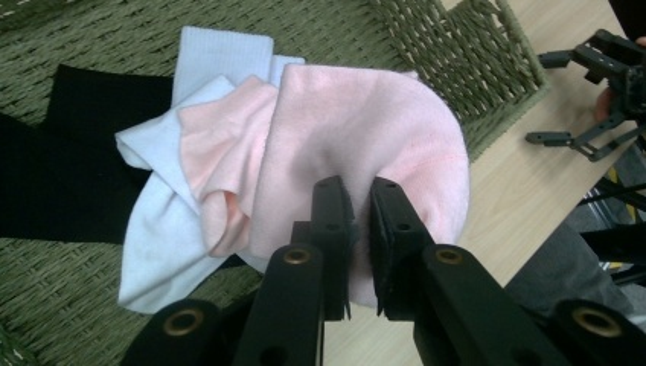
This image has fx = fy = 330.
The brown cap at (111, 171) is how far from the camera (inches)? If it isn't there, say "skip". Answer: skip
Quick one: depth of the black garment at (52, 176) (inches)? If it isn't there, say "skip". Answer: roughly 8.3 inches
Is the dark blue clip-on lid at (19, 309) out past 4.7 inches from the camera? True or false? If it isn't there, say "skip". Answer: skip
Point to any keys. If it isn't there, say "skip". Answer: skip
